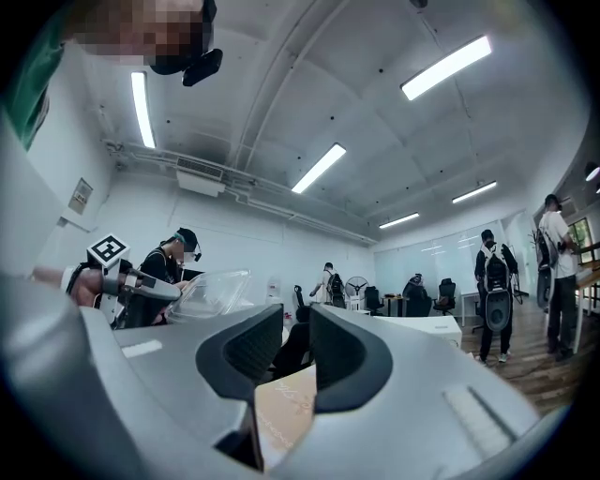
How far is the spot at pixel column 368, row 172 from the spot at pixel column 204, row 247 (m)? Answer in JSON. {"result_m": 3.956}
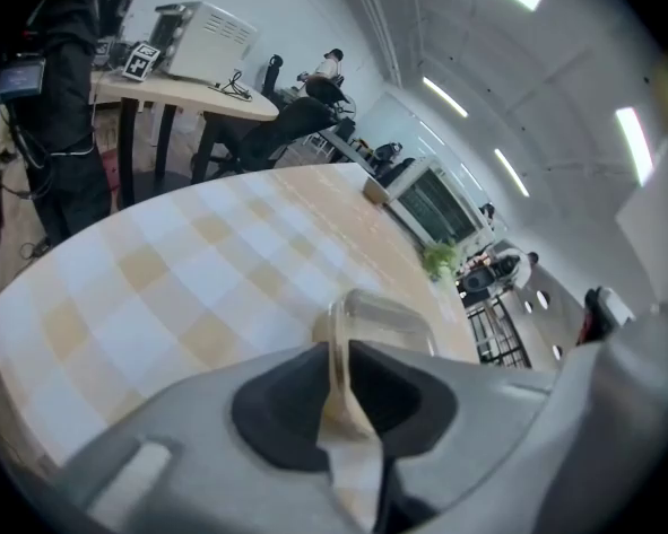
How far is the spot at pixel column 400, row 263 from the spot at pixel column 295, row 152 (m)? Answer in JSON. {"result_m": 2.701}
